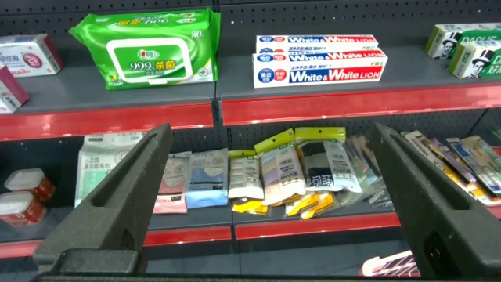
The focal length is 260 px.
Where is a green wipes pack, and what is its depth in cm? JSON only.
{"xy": [149, 46], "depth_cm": 36.3}
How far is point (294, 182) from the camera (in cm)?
66.5
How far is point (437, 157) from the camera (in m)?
0.777
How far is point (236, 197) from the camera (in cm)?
70.3
